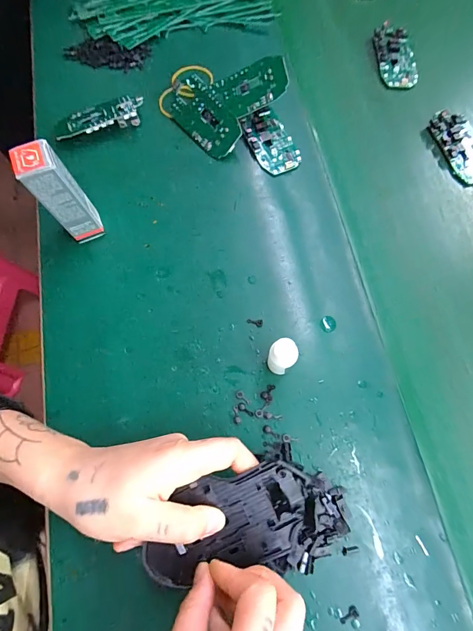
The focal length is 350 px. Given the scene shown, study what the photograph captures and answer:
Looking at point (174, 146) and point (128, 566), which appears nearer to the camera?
point (128, 566)

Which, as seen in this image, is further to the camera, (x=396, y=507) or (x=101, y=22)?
(x=101, y=22)

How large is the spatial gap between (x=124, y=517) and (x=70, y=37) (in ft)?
1.77

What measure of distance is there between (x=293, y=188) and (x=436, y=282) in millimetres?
171

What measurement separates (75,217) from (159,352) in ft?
0.46

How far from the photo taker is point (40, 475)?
232 millimetres

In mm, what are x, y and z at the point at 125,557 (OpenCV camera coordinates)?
(-84, 183, 265)

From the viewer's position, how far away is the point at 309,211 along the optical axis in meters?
0.36

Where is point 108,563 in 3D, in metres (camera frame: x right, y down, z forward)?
(-0.096, 0.187, 0.265)

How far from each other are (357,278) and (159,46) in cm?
36.8

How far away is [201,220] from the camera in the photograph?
0.36 metres

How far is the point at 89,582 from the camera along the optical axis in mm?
260

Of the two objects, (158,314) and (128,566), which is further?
(158,314)

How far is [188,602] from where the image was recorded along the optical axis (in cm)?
20.8

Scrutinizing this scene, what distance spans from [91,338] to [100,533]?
0.16m

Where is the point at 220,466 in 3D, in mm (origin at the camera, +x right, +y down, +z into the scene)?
(-11, 102, 235)

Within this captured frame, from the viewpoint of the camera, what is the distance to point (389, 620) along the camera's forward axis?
0.804 ft

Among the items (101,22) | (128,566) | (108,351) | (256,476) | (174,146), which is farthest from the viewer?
(101,22)

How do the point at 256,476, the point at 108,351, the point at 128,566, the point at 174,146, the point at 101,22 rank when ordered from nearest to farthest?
the point at 256,476 < the point at 128,566 < the point at 108,351 < the point at 174,146 < the point at 101,22

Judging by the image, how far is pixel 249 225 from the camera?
0.35 meters

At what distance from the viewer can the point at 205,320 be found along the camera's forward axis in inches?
12.65

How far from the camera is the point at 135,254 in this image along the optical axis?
346 mm

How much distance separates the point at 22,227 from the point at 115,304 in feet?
4.42
